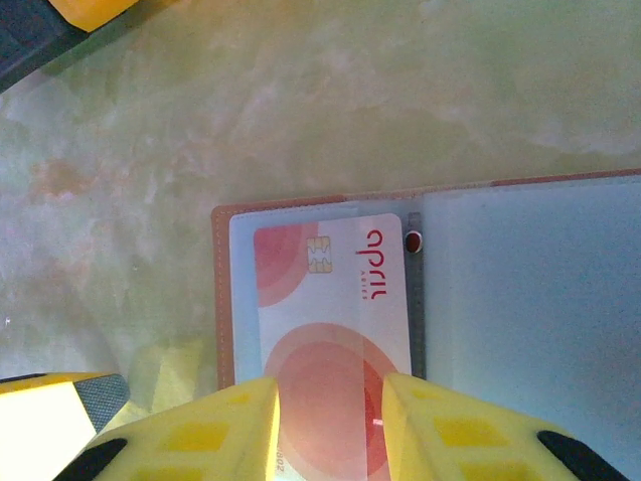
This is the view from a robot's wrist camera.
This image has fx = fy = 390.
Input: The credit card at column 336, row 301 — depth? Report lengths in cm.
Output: ~11.9 centimetres.
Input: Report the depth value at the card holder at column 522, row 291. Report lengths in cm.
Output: ~8.6 centimetres.
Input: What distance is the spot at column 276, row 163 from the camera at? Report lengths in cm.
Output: ~14.4 centimetres.
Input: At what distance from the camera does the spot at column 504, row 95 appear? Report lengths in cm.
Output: ~10.2 centimetres.
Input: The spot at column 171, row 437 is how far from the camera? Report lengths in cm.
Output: ~6.7 centimetres.
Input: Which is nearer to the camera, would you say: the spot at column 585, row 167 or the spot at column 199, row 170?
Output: The spot at column 585, row 167.
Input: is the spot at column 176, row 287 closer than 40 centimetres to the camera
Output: Yes.
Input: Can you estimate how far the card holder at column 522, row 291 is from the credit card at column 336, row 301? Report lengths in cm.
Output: ~5.2 centimetres.
